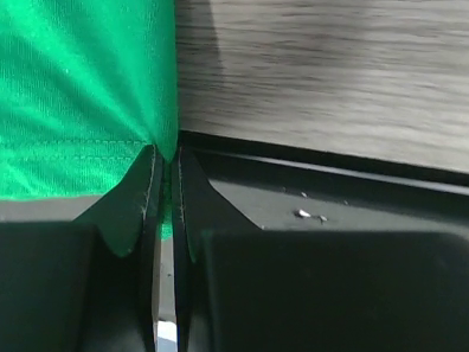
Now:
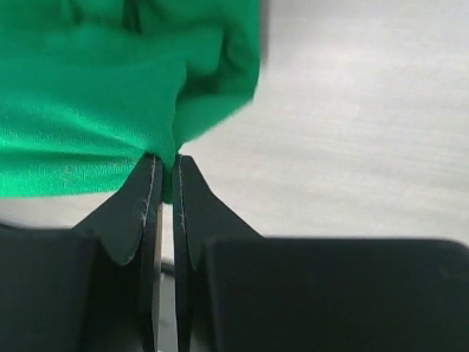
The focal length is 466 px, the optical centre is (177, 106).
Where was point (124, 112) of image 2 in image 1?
moved
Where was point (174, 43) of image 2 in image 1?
out of view
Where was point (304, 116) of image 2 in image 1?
out of view
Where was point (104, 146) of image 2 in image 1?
moved
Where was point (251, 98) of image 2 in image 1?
out of view
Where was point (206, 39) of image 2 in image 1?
out of view
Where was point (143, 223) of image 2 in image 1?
on the gripper
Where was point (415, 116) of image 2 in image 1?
out of view
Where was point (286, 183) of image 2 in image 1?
out of view
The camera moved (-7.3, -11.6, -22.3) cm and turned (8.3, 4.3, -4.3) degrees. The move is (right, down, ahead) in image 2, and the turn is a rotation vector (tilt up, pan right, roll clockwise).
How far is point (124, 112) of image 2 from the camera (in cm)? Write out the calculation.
Same point in image 1: it moved, so can't triangulate
Depth by eye ≈ 15.5 cm
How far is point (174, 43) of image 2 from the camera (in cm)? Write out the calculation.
Same point in image 1: out of view, so can't triangulate
Depth by eye ≈ 27.1 cm
